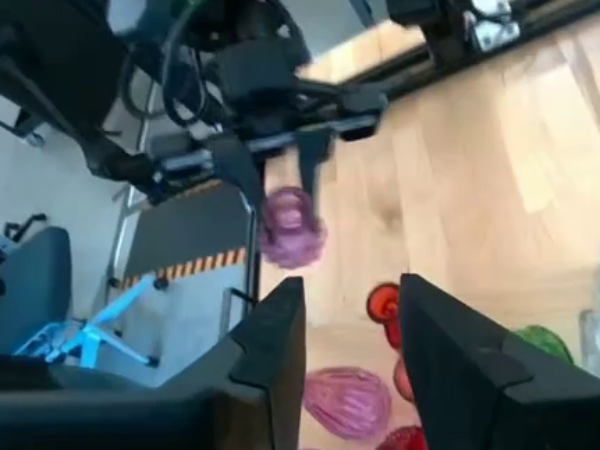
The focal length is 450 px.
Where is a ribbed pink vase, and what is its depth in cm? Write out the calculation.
Location: (345, 392)
Endpoints: (347, 368), (347, 438)
Size in the image = 438 - 368 = 70 px
True size ≈ 6.3 cm
Depth = focal length × true size / size in the image = 450 × 6.3 / 70 = 40.5 cm
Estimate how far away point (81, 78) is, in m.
2.819
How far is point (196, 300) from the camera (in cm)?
189.7
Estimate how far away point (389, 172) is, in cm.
63.3
